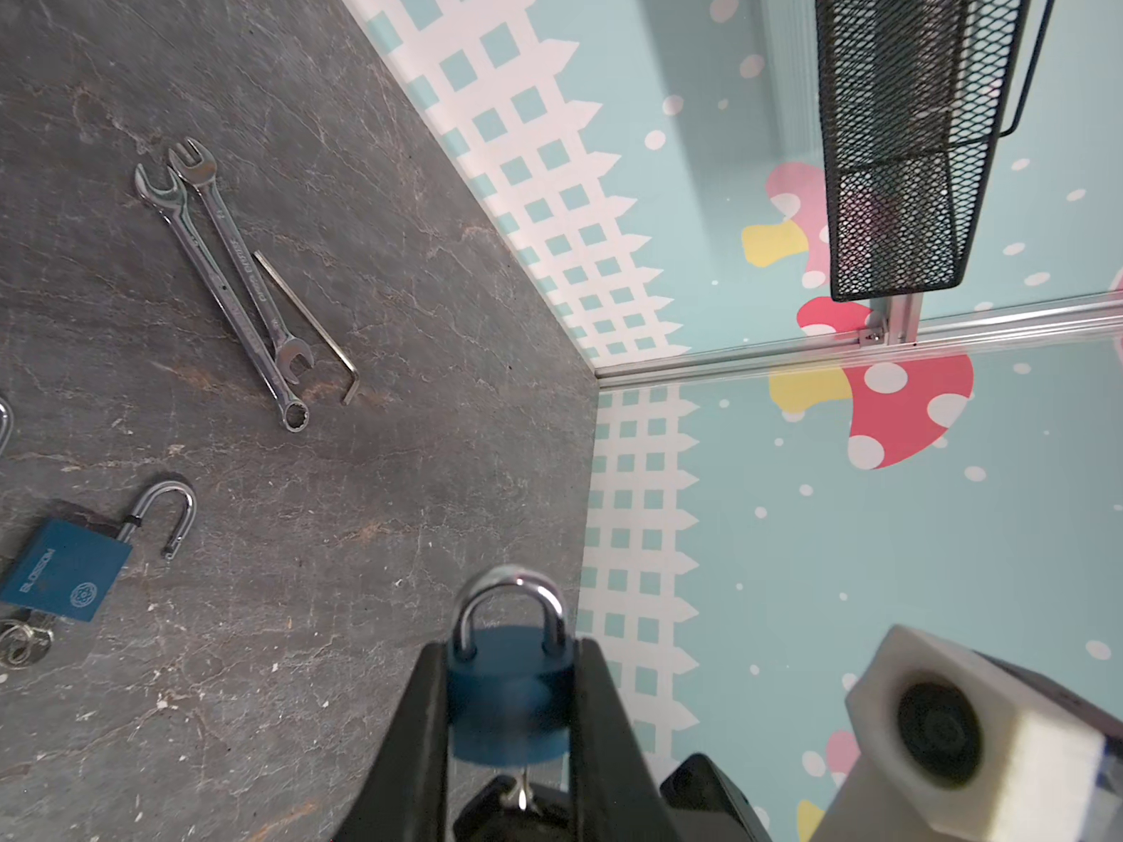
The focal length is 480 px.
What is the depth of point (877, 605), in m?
0.561
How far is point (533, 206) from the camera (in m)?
0.614
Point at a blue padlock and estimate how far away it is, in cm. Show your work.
Position in the image: (63, 576)
Opposite edges: (52, 519), (107, 591)
Apparent size = √((107 − 52)² + (591 − 519)²) = 91 px
Physical size ≈ 4.0 cm
Distance = focal length × physical size / apparent size = 480 × 4.0 / 91 = 21.1 cm
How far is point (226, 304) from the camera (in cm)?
29.4
